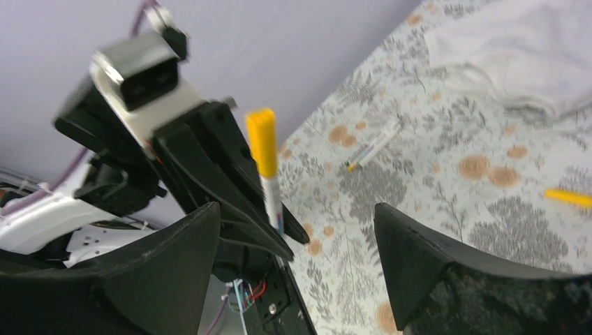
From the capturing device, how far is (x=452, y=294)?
0.073 metres

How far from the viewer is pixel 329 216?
0.552 metres

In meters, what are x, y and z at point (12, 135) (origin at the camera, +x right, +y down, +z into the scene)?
(-0.552, -0.070, 0.578)

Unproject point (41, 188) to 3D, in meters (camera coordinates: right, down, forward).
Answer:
(-0.307, 0.020, 0.357)

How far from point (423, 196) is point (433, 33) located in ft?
1.091

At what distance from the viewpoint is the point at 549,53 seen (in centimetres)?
38.8

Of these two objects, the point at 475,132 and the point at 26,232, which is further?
the point at 475,132

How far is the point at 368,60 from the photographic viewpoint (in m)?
0.688

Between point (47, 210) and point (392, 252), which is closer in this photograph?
point (392, 252)

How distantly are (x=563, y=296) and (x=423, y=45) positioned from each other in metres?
0.653

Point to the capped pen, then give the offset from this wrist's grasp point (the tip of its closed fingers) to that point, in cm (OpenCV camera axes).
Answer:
(264,150), offset (-1.6, -2.7, -0.1)

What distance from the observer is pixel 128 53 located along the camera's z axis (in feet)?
0.583

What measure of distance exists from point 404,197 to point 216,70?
0.458m

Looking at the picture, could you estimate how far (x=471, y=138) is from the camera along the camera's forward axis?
1.468 ft

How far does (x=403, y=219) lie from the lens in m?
0.114

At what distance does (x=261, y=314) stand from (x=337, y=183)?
0.274 metres

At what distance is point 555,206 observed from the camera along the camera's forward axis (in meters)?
0.345

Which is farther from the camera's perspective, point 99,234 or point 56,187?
point 99,234
